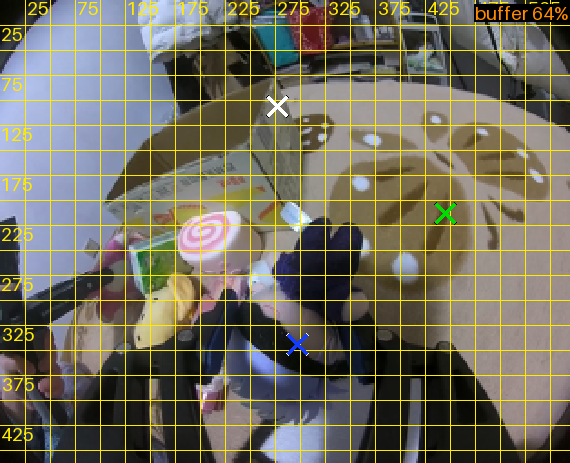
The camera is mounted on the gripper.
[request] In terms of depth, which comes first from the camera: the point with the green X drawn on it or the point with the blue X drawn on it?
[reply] The point with the blue X drawn on it
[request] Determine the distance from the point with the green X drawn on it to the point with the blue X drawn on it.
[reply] 18.7 cm
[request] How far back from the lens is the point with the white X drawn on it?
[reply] 20.2 cm
